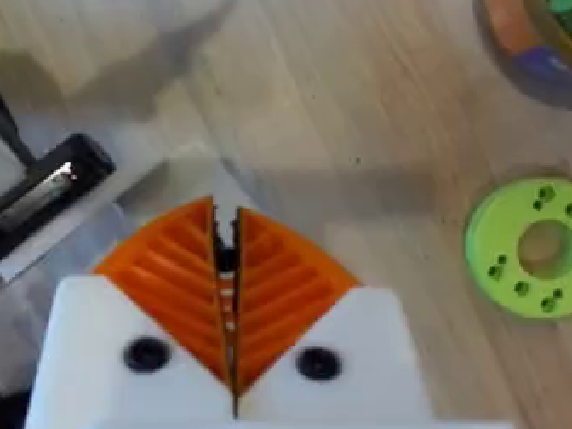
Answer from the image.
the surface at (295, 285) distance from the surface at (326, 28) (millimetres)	272
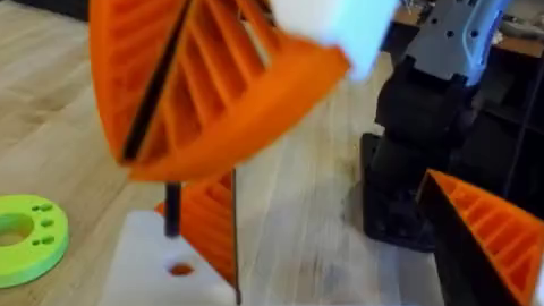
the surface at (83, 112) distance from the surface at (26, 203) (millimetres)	192
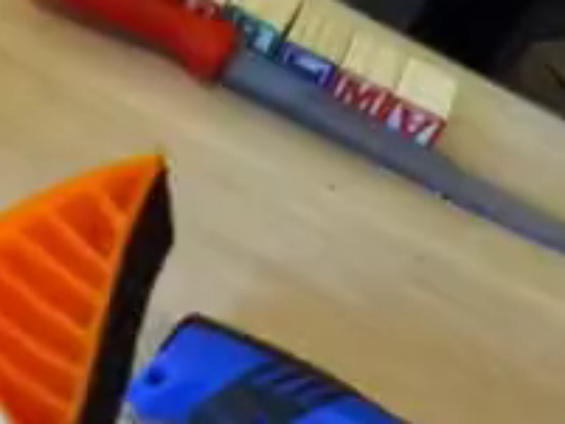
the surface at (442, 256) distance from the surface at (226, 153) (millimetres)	113
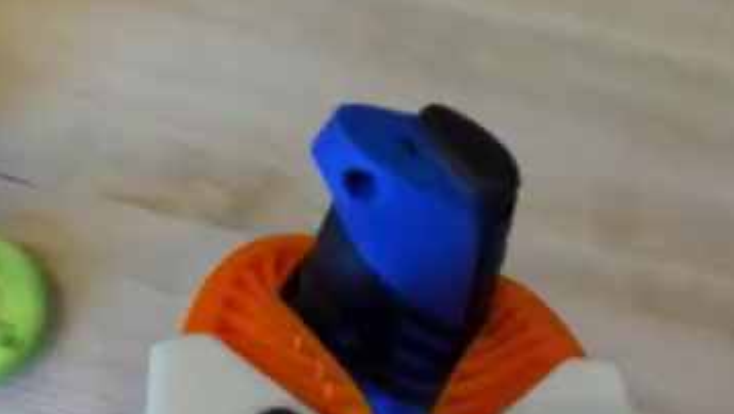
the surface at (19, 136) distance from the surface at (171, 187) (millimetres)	106
